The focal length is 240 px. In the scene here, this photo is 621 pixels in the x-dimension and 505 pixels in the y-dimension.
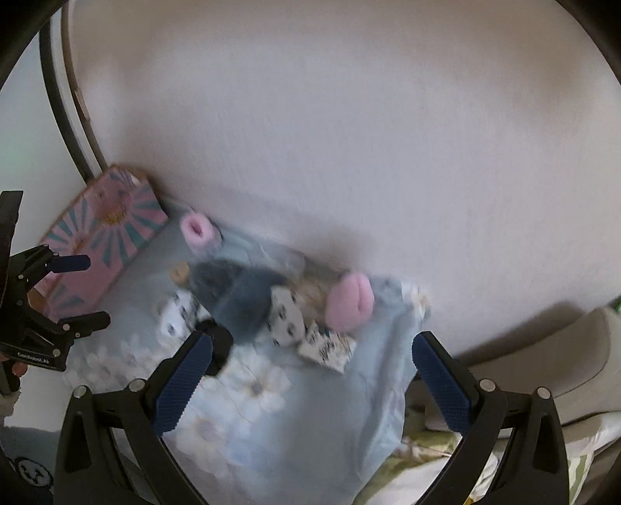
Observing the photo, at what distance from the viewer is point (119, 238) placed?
0.773ft

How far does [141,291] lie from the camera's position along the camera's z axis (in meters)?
0.231

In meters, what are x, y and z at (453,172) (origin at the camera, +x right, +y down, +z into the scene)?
(0.097, -0.060, 0.132)

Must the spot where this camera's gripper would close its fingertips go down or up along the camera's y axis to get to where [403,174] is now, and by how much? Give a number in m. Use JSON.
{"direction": "up", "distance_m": 0.099}

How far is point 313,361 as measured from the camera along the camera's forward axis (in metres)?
0.209

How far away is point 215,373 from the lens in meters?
0.194

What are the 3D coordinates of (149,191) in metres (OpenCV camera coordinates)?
(-0.212, -0.093, 0.254)

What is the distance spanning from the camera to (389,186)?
165 mm

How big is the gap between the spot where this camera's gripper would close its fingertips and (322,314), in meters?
0.108

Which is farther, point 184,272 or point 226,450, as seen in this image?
point 184,272

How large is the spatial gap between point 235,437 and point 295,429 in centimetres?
5.5

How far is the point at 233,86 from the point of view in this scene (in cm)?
14.9

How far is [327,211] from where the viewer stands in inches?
8.42

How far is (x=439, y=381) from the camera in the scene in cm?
7.3

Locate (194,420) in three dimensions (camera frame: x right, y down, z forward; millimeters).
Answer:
(-107, 147, 166)

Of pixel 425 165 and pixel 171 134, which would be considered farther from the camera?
pixel 171 134

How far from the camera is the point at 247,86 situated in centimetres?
14.5

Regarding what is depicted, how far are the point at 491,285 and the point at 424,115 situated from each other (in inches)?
6.53

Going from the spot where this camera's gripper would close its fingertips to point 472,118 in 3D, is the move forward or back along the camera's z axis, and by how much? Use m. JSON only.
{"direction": "back", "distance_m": 0.029}

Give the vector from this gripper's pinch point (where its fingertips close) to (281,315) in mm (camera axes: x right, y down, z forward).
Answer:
(-30, 16, 102)

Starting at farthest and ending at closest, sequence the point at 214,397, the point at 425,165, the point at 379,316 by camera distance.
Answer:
the point at 379,316, the point at 214,397, the point at 425,165

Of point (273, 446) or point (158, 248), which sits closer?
point (273, 446)

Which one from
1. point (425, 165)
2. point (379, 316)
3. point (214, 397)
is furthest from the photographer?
point (379, 316)

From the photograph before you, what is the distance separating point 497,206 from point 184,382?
0.210 m

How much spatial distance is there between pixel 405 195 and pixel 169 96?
25.3cm

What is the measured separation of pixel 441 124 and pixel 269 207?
0.598 feet

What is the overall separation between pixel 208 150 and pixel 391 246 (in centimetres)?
20.9
